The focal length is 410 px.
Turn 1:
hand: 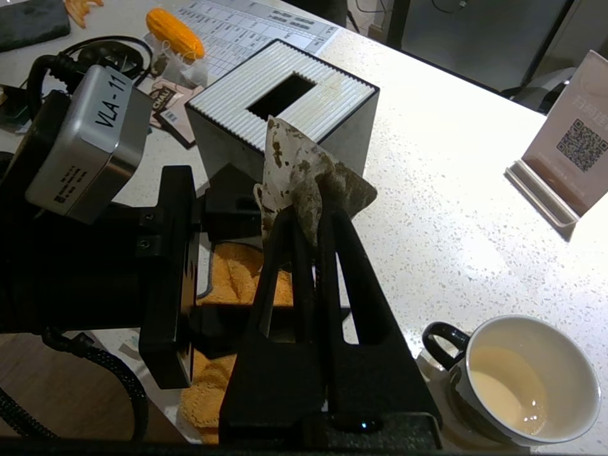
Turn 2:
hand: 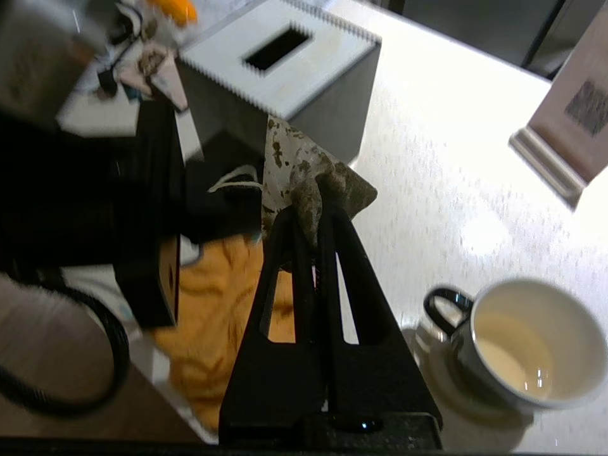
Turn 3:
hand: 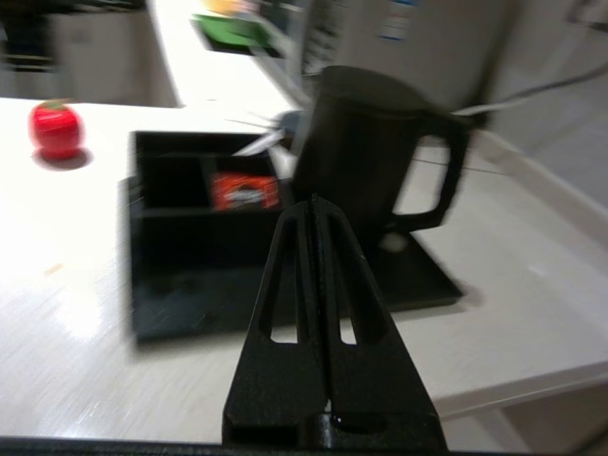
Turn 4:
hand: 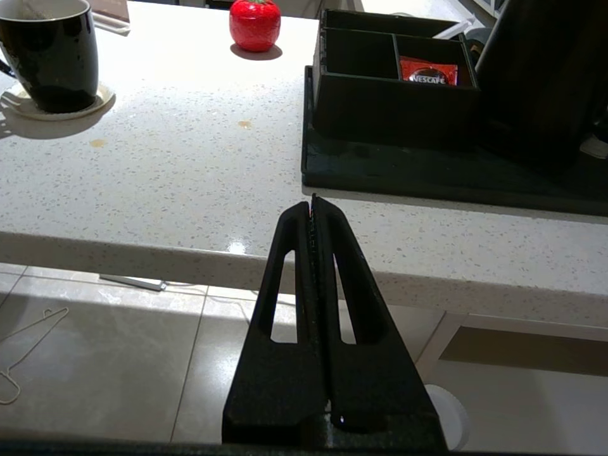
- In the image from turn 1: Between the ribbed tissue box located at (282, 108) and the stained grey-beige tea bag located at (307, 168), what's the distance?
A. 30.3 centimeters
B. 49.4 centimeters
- A.
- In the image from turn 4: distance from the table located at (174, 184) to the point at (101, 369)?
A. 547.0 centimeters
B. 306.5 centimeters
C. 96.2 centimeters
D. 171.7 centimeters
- C.
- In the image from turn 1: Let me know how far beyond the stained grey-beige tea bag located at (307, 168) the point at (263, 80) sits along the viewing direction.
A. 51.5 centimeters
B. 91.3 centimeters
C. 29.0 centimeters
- C.
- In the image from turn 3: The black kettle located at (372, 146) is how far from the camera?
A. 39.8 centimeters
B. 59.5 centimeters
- A.
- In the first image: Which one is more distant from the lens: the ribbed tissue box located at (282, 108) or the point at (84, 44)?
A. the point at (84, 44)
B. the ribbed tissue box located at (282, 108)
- A.
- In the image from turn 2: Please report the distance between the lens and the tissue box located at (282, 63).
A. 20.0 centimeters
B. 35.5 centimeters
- B.
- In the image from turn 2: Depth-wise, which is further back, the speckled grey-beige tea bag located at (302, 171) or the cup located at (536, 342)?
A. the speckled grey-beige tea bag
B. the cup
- B.
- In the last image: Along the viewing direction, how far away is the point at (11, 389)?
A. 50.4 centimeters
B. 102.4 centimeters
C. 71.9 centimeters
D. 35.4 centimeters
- B.
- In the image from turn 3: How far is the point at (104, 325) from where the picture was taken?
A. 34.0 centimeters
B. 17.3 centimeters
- A.
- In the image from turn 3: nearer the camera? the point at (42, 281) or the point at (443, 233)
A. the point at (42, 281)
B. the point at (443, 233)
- A.
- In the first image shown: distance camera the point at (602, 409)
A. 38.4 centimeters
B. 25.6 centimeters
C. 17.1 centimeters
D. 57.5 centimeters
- A.
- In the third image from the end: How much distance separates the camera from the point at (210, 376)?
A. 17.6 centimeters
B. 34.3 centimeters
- B.
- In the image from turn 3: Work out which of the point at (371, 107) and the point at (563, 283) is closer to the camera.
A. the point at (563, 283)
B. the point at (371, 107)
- B.
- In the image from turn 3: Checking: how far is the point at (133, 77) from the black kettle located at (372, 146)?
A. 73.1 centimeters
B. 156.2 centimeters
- B.
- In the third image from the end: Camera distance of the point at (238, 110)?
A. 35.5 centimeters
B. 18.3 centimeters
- A.
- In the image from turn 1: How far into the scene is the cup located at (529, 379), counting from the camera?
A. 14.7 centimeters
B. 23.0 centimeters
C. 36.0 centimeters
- C.
